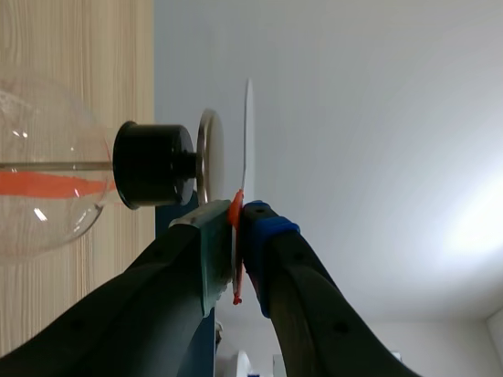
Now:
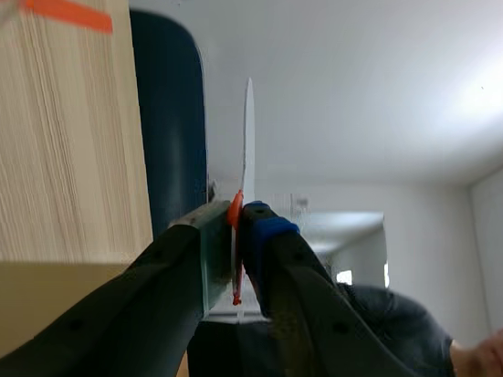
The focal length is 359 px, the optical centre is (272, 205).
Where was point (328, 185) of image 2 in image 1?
hidden
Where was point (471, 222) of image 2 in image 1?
[498, 359]
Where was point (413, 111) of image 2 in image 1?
[414, 247]
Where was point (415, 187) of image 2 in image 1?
[430, 323]
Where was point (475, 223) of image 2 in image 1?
[502, 360]
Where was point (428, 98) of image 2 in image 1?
[425, 234]
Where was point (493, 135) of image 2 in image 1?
[496, 266]
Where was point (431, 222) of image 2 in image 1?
[454, 361]
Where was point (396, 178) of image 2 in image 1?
[408, 314]
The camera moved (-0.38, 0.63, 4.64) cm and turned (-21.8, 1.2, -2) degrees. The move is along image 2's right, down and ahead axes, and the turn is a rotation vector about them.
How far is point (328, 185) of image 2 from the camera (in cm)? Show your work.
Match in image 1: hidden, so can't triangulate
Depth by eye ≈ 274.8 cm
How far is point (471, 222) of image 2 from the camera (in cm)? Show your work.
Match in image 1: (498, 359)
Lens distortion: small
Without the rotation = (498, 359) rotated by (21.8, -1.2, 2) degrees = (467, 220)
Shift in x = 467 − 471 = -4 px, too small to triangulate
Depth by eye ≈ 265.1 cm
